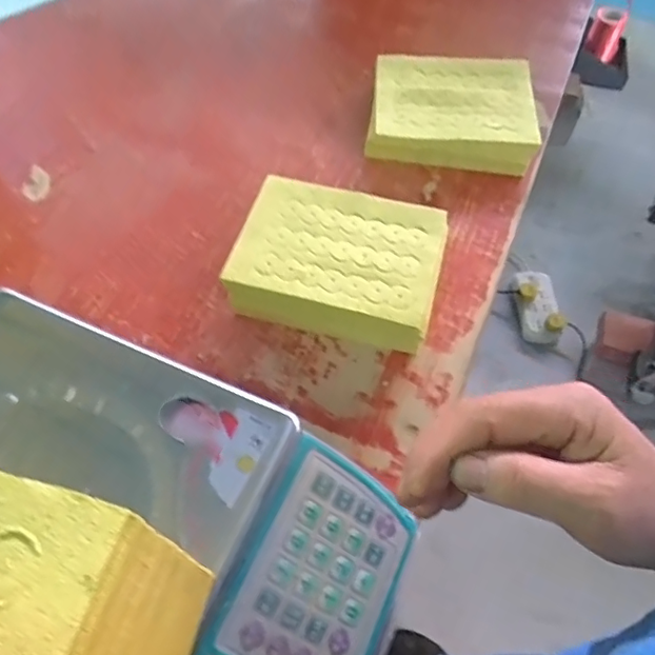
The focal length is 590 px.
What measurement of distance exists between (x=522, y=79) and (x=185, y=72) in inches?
14.22

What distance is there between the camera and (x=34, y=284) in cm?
51.9

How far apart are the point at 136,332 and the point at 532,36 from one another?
597 millimetres

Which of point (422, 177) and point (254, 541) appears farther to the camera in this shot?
point (422, 177)

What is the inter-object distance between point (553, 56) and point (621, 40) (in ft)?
4.120

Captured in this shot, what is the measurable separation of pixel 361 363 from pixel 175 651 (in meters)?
0.266

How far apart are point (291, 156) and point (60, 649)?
0.504 m

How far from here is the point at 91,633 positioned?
188 millimetres

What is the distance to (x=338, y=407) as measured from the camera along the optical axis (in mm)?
464

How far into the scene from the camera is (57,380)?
357 millimetres

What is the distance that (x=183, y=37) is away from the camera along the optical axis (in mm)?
675

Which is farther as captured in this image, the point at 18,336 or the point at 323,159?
the point at 323,159

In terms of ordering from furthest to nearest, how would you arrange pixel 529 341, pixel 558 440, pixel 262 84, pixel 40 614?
1. pixel 529 341
2. pixel 262 84
3. pixel 558 440
4. pixel 40 614

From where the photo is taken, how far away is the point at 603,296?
159.4cm

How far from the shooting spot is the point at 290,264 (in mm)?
472

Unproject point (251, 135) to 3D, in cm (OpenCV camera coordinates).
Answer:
(-8.0, -20.1, 61.8)

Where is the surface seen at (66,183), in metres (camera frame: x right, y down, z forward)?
(-0.251, -0.139, 0.570)

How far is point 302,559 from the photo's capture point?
34.5 centimetres

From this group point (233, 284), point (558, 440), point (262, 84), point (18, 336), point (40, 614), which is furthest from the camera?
point (262, 84)

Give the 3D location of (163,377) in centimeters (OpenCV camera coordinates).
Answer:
(-10.0, 3.0, 36.0)

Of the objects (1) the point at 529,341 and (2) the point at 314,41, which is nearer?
(2) the point at 314,41

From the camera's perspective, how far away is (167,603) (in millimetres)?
243

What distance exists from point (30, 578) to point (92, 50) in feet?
2.220
